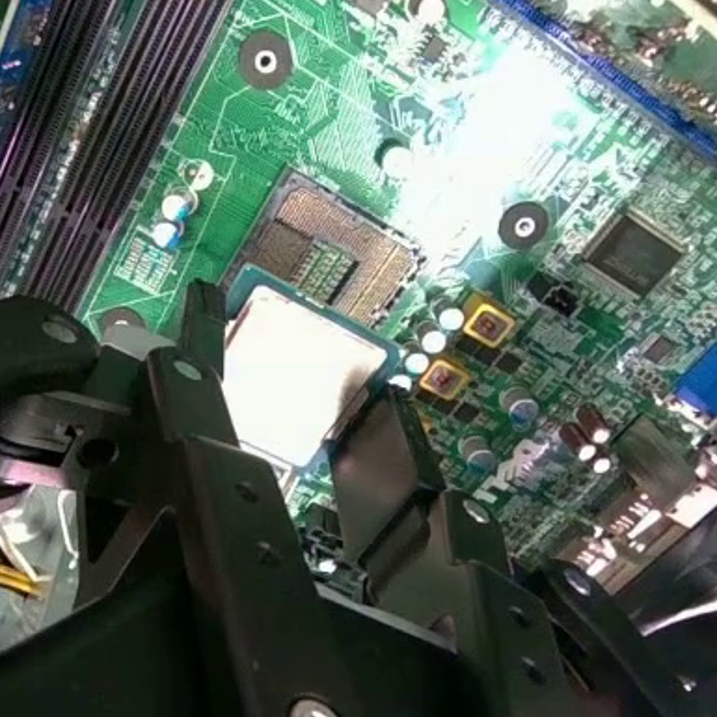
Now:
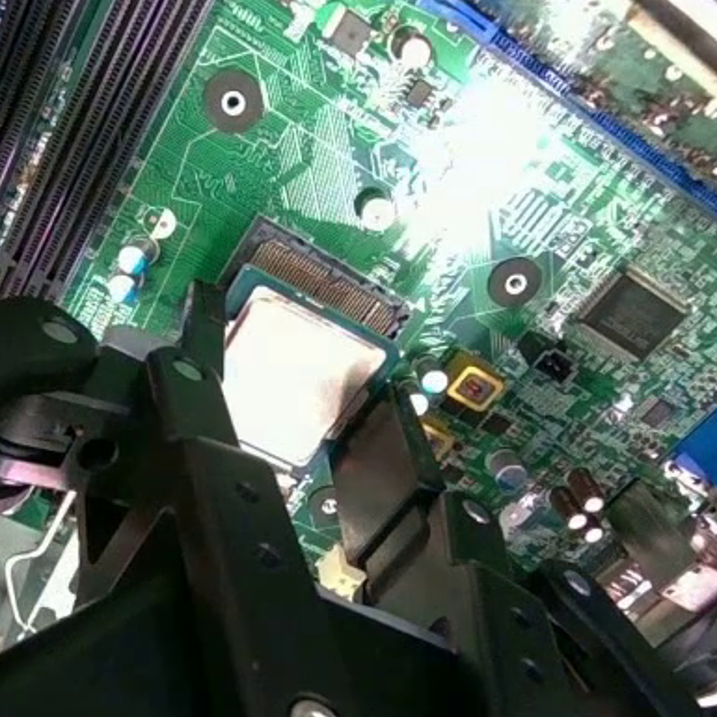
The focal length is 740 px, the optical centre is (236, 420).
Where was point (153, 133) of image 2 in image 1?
[193, 90]
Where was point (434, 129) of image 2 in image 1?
[448, 82]
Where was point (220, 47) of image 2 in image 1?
[254, 10]
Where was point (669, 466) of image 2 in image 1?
[671, 400]
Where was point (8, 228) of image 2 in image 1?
[60, 182]
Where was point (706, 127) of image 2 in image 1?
[691, 56]
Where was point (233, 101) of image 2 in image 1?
[266, 60]
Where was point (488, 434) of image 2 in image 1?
[502, 372]
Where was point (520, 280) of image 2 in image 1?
[529, 223]
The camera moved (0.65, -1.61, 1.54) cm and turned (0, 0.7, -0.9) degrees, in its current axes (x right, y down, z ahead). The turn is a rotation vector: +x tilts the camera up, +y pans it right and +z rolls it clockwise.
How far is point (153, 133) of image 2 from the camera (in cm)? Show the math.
Same point in image 1: (193, 90)
Lens distortion: small
Corrected for the turn = (193, 90) rotated by (0, -0.7, 0.9) degrees = (189, 89)
Disparity in y = 89 − 133 = -44 px
Pixels from centre = 89 − 420 = -331 px
Depth = (focal length × move down − pixels from centre × move ahead) / disparity = (740 × (-1.61) − (-331) × 1.54) / (-44) = (-1191.4 − (-509.74)) / (-44) = -681.66 / (-44) = 15.5 cm
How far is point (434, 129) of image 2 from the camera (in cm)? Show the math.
Same point in image 1: (448, 82)
Lens distortion: small
Corrected for the turn = (448, 82) rotated by (0, -0.7, 0.9) degrees = (444, 86)
Disparity in y = 86 − 129 = -43 px
Pixels from centre = 86 − 420 = -334 px
Depth = (focal length × move down − pixels from centre × move ahead) / disparity = (740 × (-1.61) − (-334) × 1.54) / (-43) = (-1191.4 − (-514.36)) / (-43) = -677.04 / (-43) = 15.7 cm
